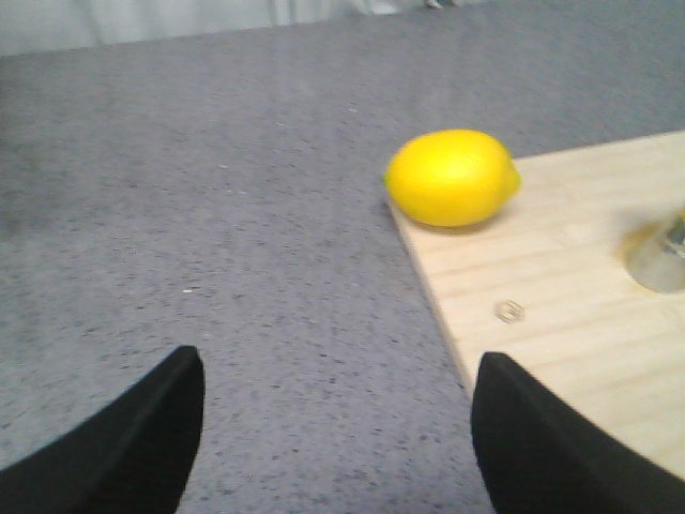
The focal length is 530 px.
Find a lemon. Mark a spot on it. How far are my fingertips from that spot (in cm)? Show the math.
Where the fingertips would meet: at (341, 385), depth ≈ 11.6 cm
Lemon: at (453, 177), depth ≈ 33.3 cm
Ahead = object depth - fingertip depth = 33.3 - 11.6 = 21.7 cm
Right of the fingertips ≈ 7.0 cm
Down from the fingertips ≈ -7.0 cm
Straight-line distance = √(ahead² + right² + down²) = √(21.7² + 7.0² + (-7.0)²) = 23.9 cm
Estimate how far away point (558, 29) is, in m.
0.616
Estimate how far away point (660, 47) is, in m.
0.584
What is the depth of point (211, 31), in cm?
62.2
